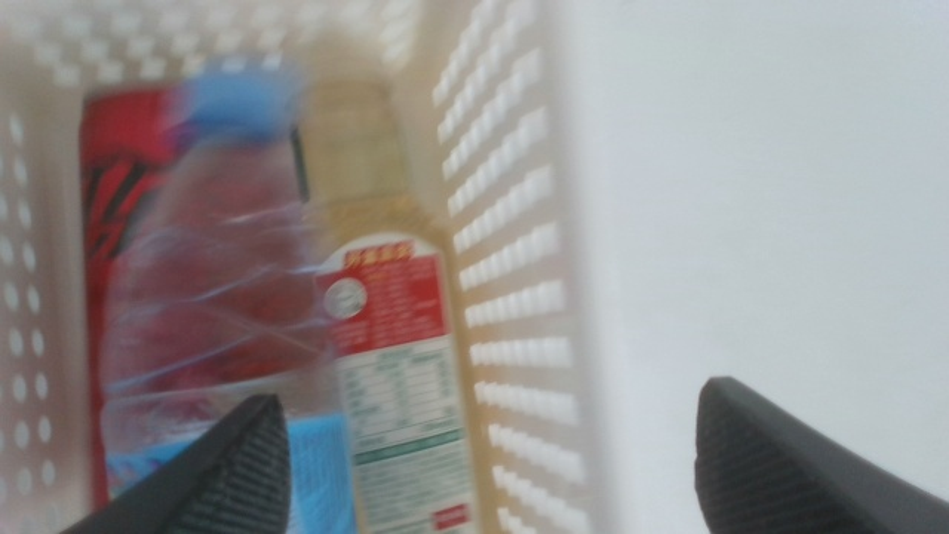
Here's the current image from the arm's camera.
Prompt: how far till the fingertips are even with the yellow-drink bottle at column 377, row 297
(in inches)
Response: Roughly 4.1 inches.

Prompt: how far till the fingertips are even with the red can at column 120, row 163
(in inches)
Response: Roughly 4.8 inches.

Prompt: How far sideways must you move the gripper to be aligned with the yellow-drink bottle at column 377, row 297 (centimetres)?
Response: 3.6 centimetres left to line up with the yellow-drink bottle at column 377, row 297.

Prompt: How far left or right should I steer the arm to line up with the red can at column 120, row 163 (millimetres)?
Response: Looks like 122 millimetres left.

